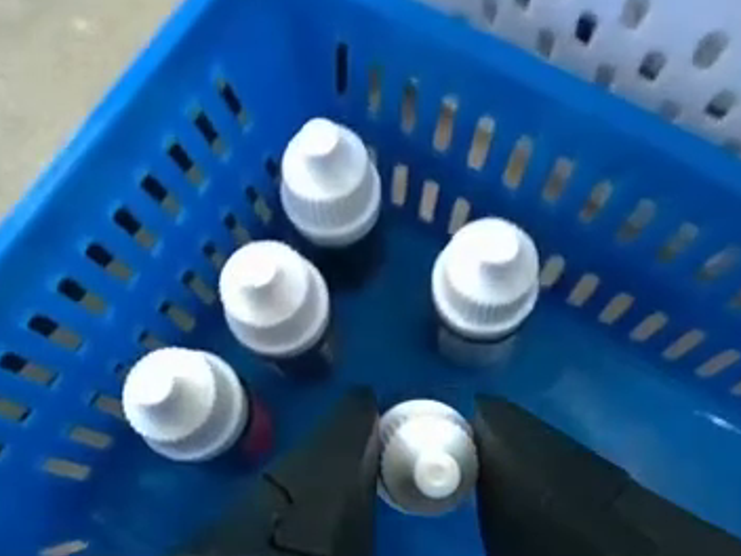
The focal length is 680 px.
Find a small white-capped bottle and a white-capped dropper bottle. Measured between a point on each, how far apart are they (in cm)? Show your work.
Small white-capped bottle: at (485, 274), depth ≈ 10.1 cm
White-capped dropper bottle: at (329, 175), depth ≈ 10.7 cm
Offset across the image ≈ 2.8 cm
Depth offset = 10.7 − 10.1 = 0.6 cm
Distance = √(offset across the image² + depth offset²) = √(2.8² + 0.6²) = 2.9 cm
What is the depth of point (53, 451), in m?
0.116
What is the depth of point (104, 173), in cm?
9.9
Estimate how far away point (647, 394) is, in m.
0.135
